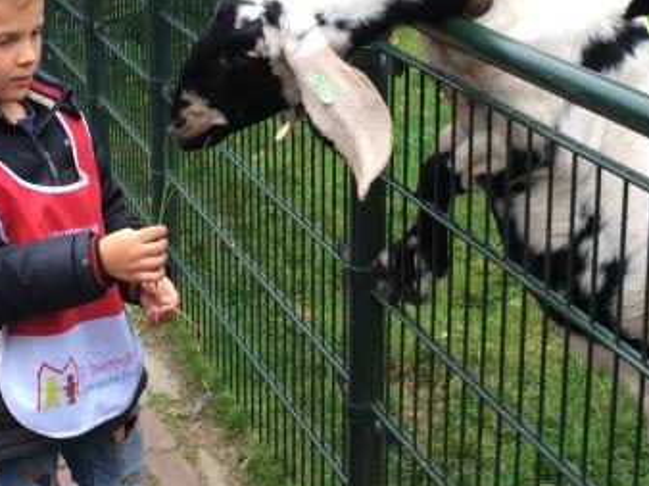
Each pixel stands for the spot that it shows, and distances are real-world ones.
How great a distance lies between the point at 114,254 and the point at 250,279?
57.1 inches

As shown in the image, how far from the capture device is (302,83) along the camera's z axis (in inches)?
106

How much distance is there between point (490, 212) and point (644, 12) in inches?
20.5

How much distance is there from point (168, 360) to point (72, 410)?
197cm

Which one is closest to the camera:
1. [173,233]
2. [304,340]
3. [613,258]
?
[613,258]

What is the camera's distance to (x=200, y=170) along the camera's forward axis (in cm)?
432

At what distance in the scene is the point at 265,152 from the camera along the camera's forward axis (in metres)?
3.71

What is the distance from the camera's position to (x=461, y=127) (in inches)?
106

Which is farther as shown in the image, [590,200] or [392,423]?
[392,423]

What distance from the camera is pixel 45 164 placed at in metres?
2.96

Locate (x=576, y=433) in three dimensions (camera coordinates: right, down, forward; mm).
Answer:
(712, 533, 3793)

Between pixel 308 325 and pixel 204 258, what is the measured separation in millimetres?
1075

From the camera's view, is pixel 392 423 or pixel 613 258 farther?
pixel 392 423

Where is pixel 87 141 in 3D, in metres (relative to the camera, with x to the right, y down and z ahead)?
(-0.55, -0.24, 3.12)

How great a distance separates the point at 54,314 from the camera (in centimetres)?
292

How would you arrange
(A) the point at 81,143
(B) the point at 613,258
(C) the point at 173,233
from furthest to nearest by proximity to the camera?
(C) the point at 173,233, (A) the point at 81,143, (B) the point at 613,258

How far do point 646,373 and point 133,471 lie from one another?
1659 millimetres

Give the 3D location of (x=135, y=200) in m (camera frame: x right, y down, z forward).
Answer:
(-0.75, -0.17, 5.32)

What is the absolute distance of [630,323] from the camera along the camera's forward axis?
8.78 ft

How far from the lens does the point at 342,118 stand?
260 centimetres

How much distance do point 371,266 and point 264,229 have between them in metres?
0.81

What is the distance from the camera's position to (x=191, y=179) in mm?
4465

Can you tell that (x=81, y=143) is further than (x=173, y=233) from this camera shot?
No
